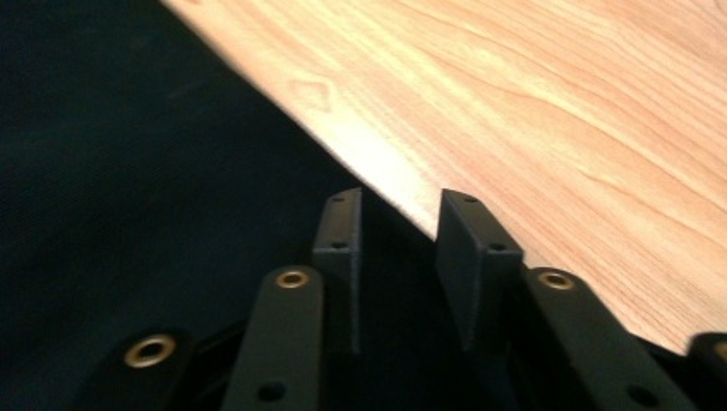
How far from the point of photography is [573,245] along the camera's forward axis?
0.122 metres

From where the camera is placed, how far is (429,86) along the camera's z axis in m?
0.148

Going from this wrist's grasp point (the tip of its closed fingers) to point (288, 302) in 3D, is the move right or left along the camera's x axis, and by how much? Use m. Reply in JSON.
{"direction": "left", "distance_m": 0.021}

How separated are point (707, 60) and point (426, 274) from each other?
16.3cm

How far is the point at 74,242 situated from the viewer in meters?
0.097

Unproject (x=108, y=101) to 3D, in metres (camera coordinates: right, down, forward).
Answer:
(-0.085, -0.035, 0.124)

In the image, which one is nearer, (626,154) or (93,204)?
(93,204)

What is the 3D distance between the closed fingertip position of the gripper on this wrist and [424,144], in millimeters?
40

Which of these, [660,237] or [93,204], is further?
[660,237]

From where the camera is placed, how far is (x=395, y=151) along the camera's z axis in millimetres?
135

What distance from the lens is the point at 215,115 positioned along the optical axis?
12.2cm

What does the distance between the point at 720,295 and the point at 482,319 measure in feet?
0.321

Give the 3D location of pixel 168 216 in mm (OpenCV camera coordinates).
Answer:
(-52, 3, 100)

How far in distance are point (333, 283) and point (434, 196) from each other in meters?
0.065

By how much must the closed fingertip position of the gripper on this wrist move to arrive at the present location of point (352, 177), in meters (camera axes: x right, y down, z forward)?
(-0.012, -0.016, 0.013)

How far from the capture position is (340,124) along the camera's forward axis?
13.9 centimetres

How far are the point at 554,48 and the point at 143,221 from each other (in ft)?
0.549

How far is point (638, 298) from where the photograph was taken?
11.5cm

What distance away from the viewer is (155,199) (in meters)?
0.102

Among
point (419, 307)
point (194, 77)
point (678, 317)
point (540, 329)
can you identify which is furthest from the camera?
point (194, 77)

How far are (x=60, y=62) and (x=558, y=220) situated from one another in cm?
18.5

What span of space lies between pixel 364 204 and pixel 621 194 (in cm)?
9.2

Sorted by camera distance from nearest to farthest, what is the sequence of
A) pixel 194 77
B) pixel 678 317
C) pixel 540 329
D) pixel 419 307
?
pixel 540 329, pixel 419 307, pixel 678 317, pixel 194 77

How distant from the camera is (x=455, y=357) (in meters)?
0.085

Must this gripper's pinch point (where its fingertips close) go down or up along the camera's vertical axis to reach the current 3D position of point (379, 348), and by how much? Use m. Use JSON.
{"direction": "down", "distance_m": 0.026}

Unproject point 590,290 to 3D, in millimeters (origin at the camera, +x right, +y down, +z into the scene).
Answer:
(41, 15, 66)

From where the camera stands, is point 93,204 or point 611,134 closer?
point 93,204
